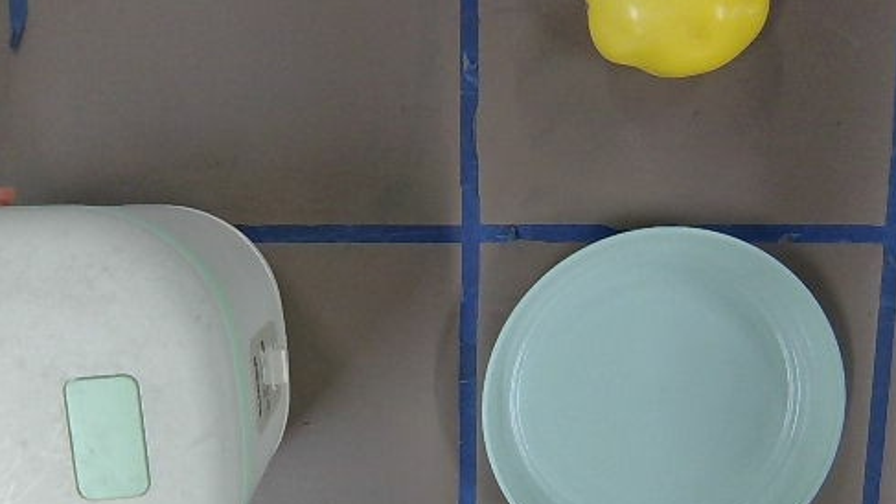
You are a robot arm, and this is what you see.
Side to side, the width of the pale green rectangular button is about 2.5 centimeters.
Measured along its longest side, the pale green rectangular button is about 4.5 centimeters.
